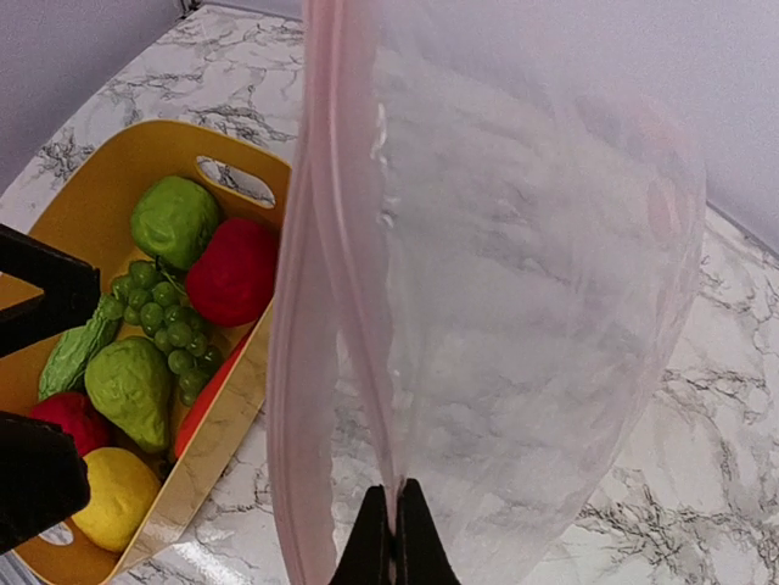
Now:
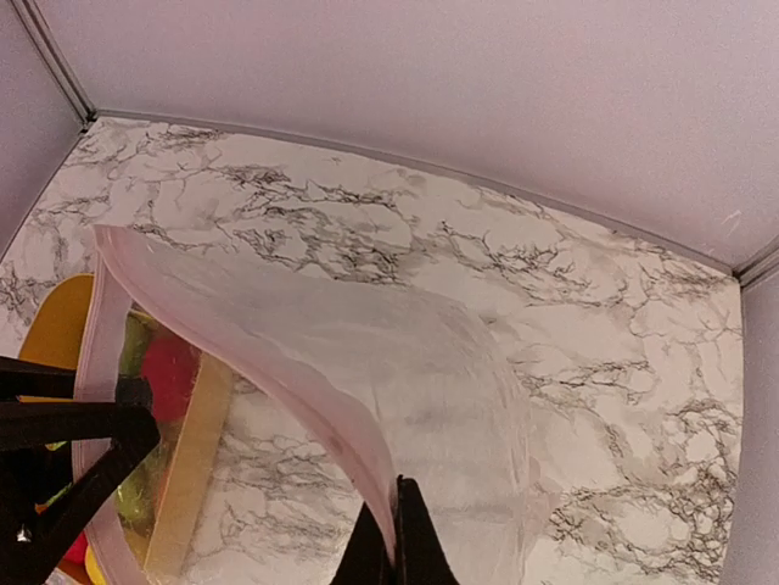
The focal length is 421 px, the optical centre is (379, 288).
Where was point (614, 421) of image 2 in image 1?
[729, 437]
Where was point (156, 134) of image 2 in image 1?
[268, 27]
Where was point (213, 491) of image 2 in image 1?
[258, 430]
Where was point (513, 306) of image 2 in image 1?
[650, 284]
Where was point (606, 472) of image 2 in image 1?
[713, 494]
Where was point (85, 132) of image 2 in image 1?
[185, 18]
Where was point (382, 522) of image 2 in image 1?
on the gripper
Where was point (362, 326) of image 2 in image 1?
[488, 264]
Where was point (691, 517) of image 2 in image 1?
[773, 564]
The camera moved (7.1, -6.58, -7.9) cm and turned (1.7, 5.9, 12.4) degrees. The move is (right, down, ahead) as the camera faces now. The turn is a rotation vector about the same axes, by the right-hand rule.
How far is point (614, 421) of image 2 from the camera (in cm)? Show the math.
In image 1: (729, 437)
Lens distortion: too large to triangulate
Estimated depth: about 39.9 cm
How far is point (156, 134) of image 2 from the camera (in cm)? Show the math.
In image 1: (268, 27)
Lens distortion: too large to triangulate
Estimated depth: about 57.7 cm
